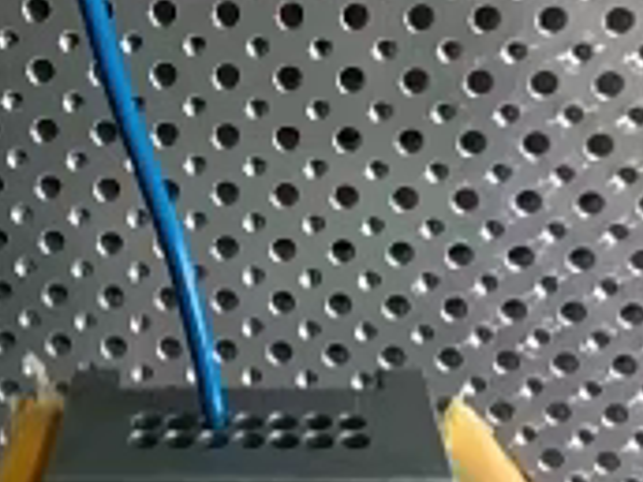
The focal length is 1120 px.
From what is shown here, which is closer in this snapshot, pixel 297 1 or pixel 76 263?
pixel 297 1

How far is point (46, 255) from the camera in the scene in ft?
1.259

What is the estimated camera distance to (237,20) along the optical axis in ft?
1.177

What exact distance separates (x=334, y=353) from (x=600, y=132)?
0.118 meters

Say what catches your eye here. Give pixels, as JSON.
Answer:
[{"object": "blue cable", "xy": [125, 113]}, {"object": "black connector", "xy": [248, 472]}]

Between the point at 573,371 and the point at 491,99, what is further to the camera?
the point at 573,371

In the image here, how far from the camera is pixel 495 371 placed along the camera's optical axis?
15.91 inches

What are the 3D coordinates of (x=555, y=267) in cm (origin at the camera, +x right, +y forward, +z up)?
(7.9, 38.9, -0.9)

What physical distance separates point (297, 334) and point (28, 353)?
0.098 m

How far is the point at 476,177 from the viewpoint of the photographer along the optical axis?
0.376 metres

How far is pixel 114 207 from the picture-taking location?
0.377 metres

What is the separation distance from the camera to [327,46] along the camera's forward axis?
1.187 feet

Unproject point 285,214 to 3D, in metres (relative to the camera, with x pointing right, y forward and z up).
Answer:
(-0.012, 0.380, 0.009)

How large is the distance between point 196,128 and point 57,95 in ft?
0.152

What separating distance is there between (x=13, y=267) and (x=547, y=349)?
0.621ft

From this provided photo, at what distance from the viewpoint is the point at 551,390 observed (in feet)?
1.337

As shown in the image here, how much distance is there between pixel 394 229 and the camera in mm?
382

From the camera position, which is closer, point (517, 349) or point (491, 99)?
point (491, 99)
